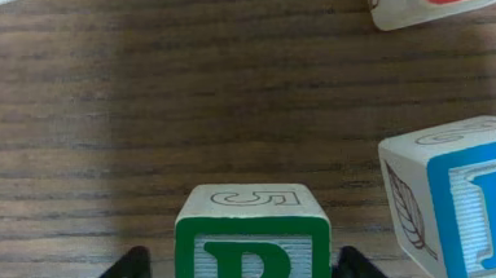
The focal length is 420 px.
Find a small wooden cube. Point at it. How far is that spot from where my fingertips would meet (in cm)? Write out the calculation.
Where the fingertips would meet: pixel (234, 271), depth ≈ 9.5 cm
Small wooden cube: pixel (251, 226), depth ≈ 7.8 cm
Ahead = object depth − fingertip depth = 7.8 − 9.5 = -1.7 cm
Right of the fingertips ≈ 0.3 cm
Down from the fingertips ≈ -1.4 cm
Total distance = √(ahead² + right² + down²) = √((-1.7)² + 0.3² + (-1.4)²) = 2.2 cm
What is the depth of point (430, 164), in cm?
7.9
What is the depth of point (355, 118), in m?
0.109
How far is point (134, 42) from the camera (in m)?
0.108
